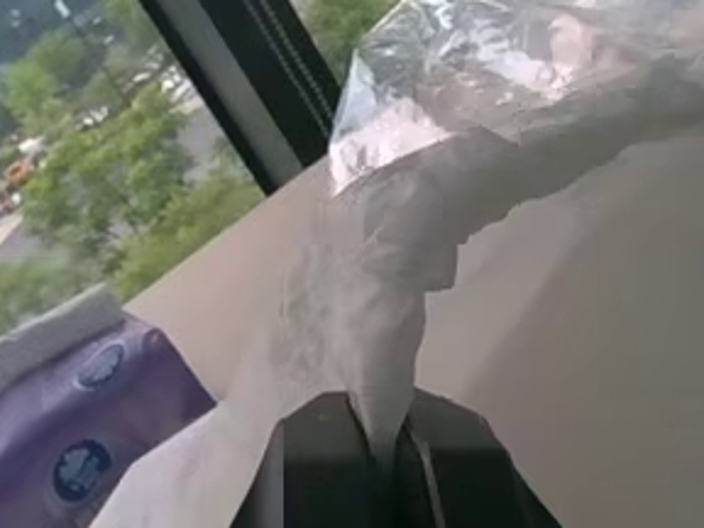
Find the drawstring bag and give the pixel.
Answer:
(678, 409)

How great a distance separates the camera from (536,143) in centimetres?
9.9

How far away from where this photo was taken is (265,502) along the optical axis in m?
0.073

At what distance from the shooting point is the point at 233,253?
0.577m

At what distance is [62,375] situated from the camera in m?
0.346

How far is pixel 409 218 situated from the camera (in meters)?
0.097

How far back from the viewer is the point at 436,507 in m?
0.071

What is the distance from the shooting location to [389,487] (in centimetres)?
7.9
